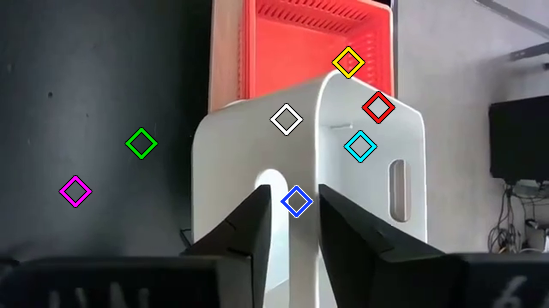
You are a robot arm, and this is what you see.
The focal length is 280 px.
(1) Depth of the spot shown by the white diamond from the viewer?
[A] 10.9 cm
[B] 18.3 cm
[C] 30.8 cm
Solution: [A] 10.9 cm
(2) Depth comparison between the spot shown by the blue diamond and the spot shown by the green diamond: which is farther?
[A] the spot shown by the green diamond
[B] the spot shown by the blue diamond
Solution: [A] the spot shown by the green diamond
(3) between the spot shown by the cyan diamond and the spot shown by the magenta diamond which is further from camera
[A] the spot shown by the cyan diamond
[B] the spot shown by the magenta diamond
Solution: [B] the spot shown by the magenta diamond
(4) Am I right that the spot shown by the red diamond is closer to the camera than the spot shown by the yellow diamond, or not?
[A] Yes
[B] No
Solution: [A] Yes
